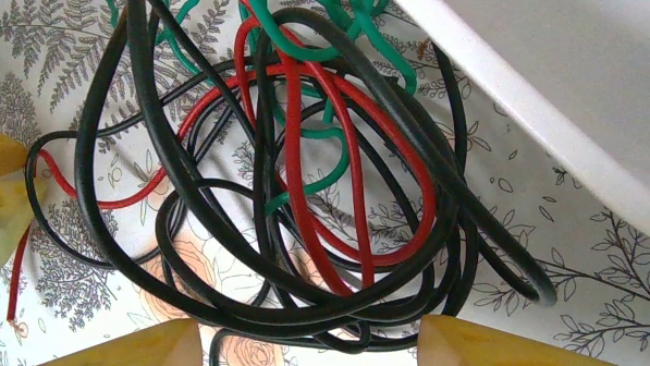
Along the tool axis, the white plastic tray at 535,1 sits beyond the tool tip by 6.7 cm.
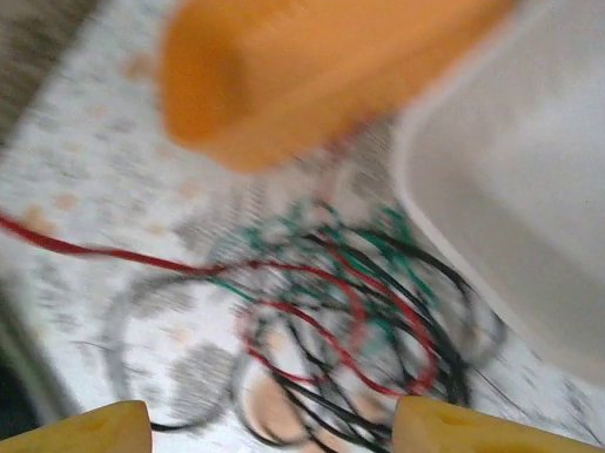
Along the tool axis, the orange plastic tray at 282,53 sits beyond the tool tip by 34.0 cm.
